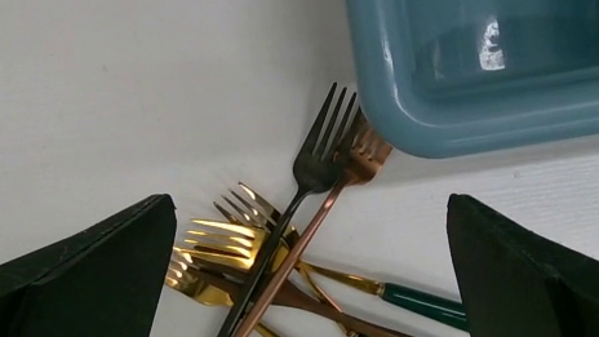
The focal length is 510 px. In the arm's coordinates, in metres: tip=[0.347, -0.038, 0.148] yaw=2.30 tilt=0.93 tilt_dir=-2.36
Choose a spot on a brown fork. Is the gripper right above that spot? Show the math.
Brown fork: at (367, 153)
Where the gripper would land: (334, 187)
Gap right in the image ≈ 0.018 m
Gap up in the image ≈ 0.019 m
Image right, in the arm's axes = (cos(yaw), sin(yaw)) = (cos(2.30), sin(2.30)) = (-0.666, 0.746)
Image up, in the arm's axes = (-sin(yaw), cos(yaw)) = (-0.746, -0.666)
Move = gap right · image right + gap up · image up = 0.018 · (-0.666, 0.746) + 0.019 · (-0.746, -0.666) = (-0.026, 0.001) m
Target = tip + move = (0.347, -0.038) + (-0.026, 0.001) = (0.321, -0.037) m
Distance to move = √((-0.026)² + 0.001²) = 0.026 m
Lined up (within 0.02 m)? 0.026 ≥ 0.02, so no
